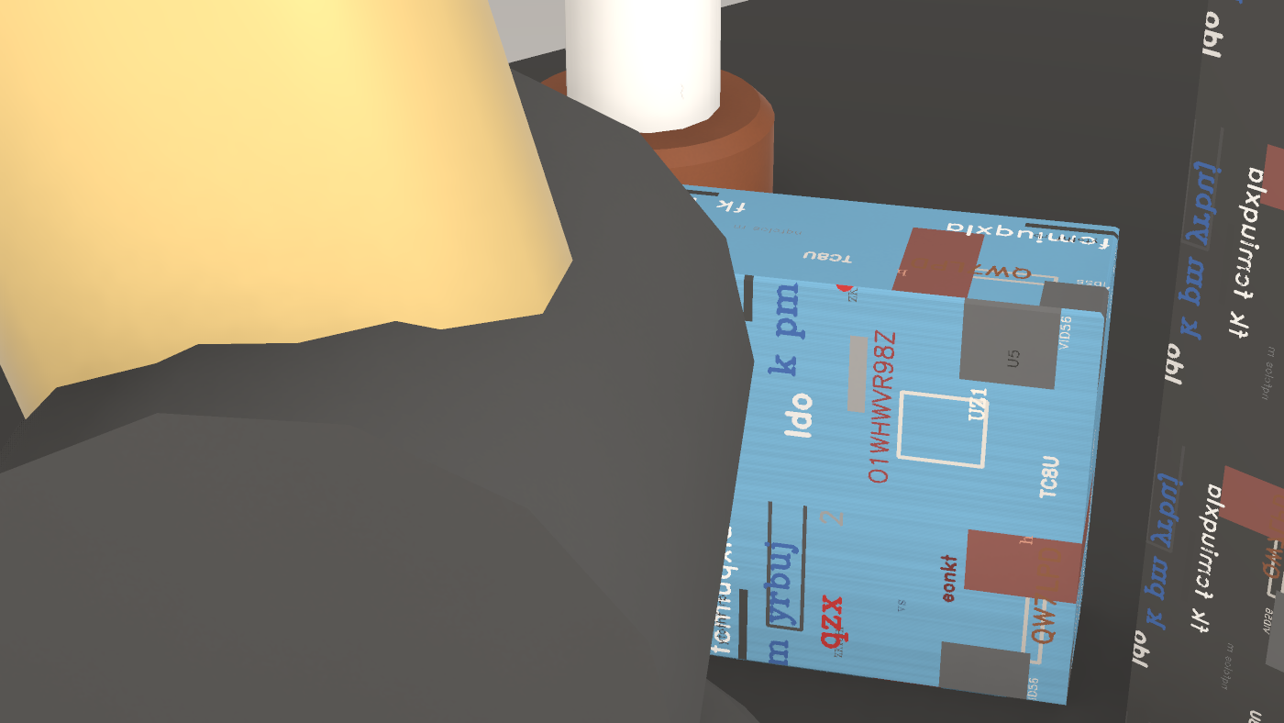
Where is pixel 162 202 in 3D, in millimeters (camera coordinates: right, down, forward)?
(-60, -20, 294)

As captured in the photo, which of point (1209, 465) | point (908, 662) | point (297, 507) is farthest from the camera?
point (908, 662)

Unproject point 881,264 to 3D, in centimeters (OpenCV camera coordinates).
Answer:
(4.6, -1.9, 45.2)

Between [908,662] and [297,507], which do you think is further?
[908,662]

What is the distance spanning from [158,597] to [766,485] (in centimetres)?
19.0

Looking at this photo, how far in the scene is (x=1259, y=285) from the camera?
0.402 m

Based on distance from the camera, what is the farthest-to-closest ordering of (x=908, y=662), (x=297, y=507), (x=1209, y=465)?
(x=908, y=662)
(x=1209, y=465)
(x=297, y=507)

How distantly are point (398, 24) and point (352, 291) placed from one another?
1.38 inches

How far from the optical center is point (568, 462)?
0.303 metres

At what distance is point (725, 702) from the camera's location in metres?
0.423

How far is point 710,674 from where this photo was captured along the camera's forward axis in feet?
1.601

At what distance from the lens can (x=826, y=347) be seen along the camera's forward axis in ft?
1.479

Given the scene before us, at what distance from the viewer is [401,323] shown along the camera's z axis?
1.012 feet

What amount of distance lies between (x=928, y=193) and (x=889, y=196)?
0.040 ft

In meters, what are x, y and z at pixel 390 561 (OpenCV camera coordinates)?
(-0.032, 0.025, 0.294)

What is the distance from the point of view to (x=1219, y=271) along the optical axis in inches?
16.02

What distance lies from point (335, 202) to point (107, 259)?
3.0 centimetres

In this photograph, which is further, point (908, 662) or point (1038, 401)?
point (908, 662)

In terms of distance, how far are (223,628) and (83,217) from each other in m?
0.056

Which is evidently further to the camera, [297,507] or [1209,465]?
[1209,465]

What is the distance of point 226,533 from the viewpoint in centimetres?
29.5

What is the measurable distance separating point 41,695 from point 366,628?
0.047 m

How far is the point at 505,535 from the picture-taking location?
29.0 centimetres
